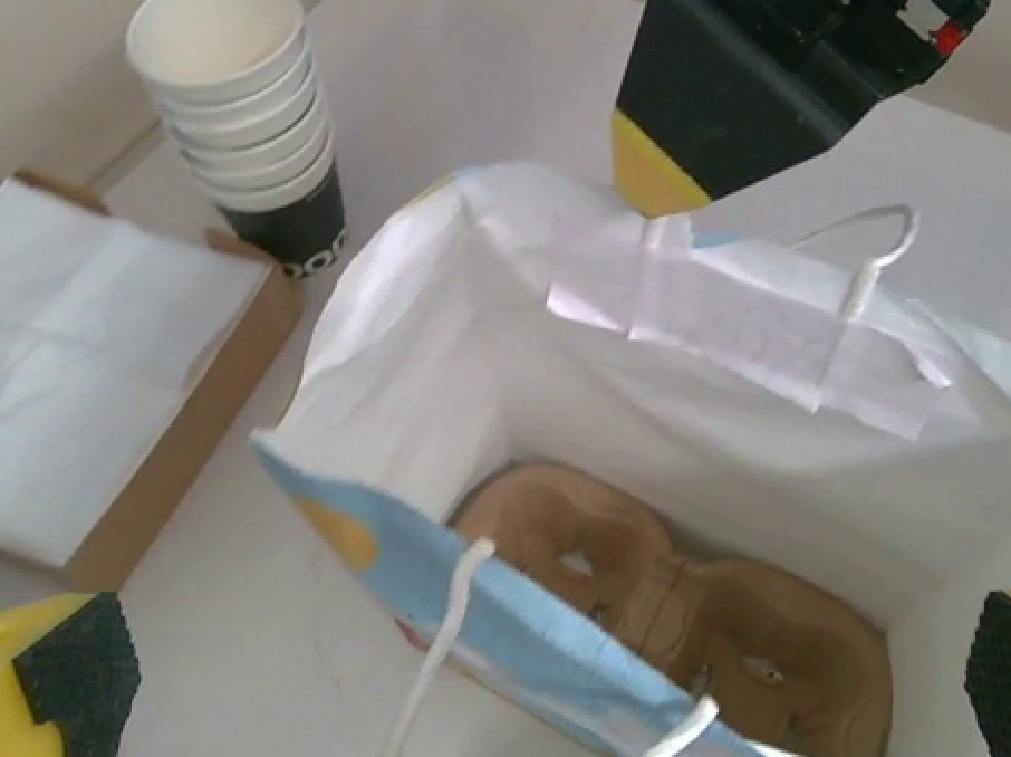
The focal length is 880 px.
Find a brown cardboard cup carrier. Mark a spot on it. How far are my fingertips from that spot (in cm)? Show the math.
Where the fingertips would meet: pixel (544, 636), depth ≈ 9.4 cm
Brown cardboard cup carrier: pixel (708, 624), depth ≈ 43.2 cm
Forward = object depth - fingertip depth = 43.2 - 9.4 = 33.8 cm
Right of the fingertips ≈ 8.6 cm
Down from the fingertips ≈ 12.0 cm
Total distance = sqrt(forward^2 + right^2 + down^2) = sqrt(33.8^2 + 8.6^2 + 12.0^2) = 36.9 cm
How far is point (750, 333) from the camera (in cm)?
28.1
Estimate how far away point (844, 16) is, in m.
0.21
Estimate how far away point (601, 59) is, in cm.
69.6
